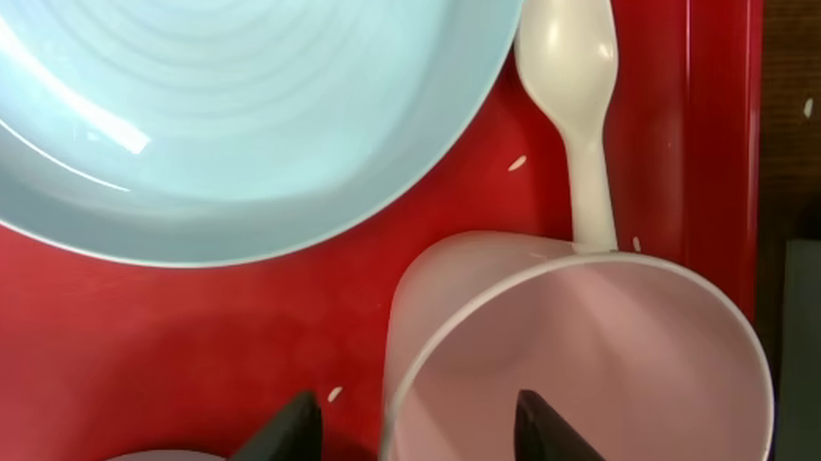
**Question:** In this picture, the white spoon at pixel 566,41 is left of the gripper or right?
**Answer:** Right.

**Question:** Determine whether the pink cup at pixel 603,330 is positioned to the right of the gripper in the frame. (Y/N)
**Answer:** Y.

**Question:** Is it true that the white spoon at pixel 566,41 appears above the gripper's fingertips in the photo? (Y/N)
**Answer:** Y.

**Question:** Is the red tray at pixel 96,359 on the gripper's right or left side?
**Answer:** Left.

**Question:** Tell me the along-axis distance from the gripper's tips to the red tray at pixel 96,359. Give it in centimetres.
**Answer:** About 5.5 centimetres.

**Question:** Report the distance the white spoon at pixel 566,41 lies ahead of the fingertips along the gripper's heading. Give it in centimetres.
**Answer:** About 9.1 centimetres.

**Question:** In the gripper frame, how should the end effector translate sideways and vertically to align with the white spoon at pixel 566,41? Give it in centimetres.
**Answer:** Right: 4.4 centimetres, up: 5.8 centimetres.

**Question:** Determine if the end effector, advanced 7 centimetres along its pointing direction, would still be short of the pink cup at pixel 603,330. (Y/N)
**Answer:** N.

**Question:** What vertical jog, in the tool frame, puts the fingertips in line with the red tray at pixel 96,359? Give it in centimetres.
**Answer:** Down: 3.3 centimetres.

